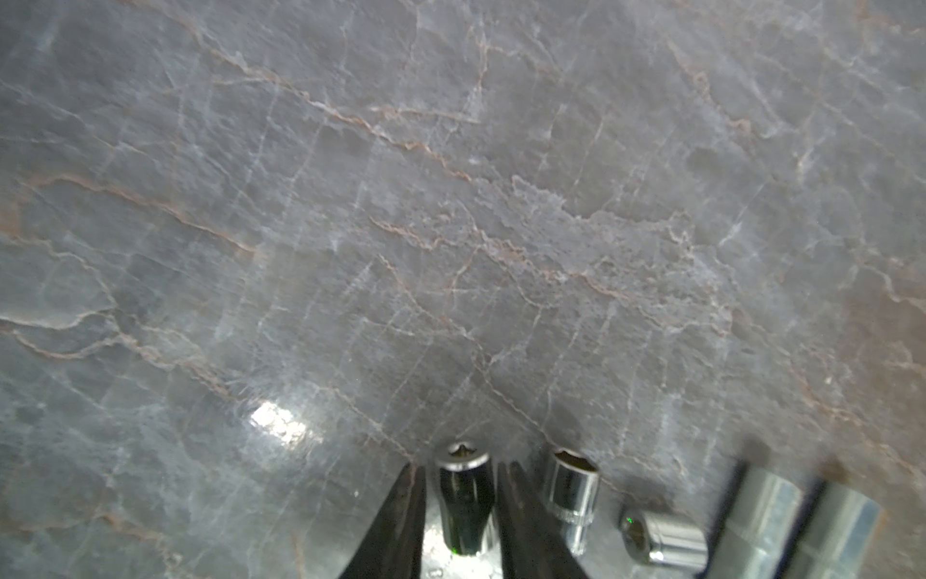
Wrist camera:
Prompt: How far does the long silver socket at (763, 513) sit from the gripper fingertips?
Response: 4.2 inches

